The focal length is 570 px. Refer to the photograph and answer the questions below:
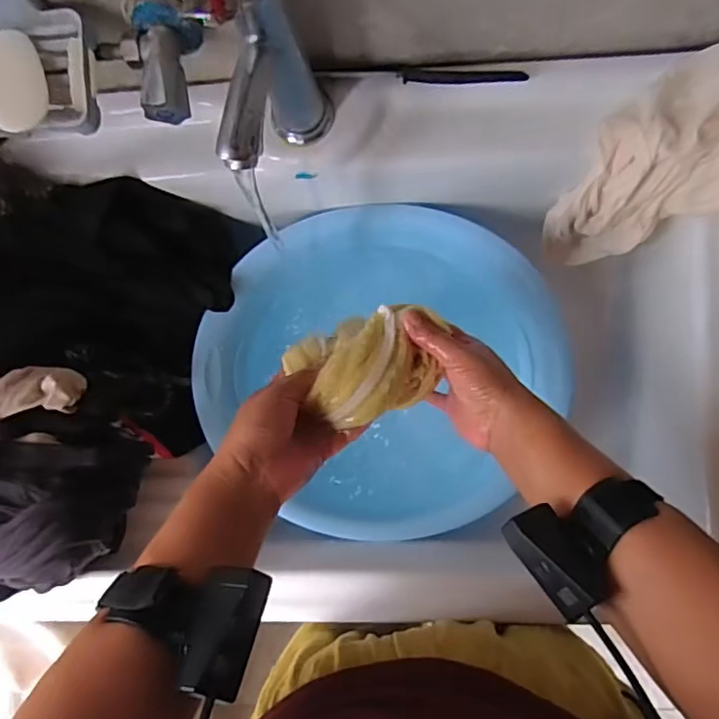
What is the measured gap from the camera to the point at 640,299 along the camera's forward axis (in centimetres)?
61.2

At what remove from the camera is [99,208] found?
58.2 centimetres

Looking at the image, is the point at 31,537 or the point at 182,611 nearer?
the point at 182,611

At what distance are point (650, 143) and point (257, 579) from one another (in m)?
0.466

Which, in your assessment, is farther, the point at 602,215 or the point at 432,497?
the point at 432,497

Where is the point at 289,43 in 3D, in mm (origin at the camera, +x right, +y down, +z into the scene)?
(-49, -220, 429)

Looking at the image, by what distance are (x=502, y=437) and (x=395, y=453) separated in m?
0.234

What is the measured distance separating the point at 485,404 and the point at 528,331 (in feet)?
0.655

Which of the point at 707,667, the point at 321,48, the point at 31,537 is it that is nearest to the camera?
the point at 707,667

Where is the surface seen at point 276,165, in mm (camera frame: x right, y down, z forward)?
(-77, -179, 563)

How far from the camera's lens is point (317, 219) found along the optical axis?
621 mm

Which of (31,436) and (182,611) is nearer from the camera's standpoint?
(182,611)

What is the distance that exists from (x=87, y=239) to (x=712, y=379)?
60.8 centimetres

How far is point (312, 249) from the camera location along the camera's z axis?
63.5 centimetres

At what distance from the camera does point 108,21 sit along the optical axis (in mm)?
479

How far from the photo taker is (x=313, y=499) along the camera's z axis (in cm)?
62.2

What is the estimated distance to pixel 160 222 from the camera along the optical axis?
598 millimetres

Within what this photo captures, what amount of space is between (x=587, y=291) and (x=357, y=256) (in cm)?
28.6

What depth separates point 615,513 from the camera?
0.346 metres

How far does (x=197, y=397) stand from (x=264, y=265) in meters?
0.159

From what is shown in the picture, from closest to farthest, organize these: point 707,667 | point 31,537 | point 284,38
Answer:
1. point 707,667
2. point 284,38
3. point 31,537

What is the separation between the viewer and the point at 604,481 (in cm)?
36.6

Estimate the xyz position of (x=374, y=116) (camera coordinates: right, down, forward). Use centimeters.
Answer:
(1.5, -21.4, 53.6)
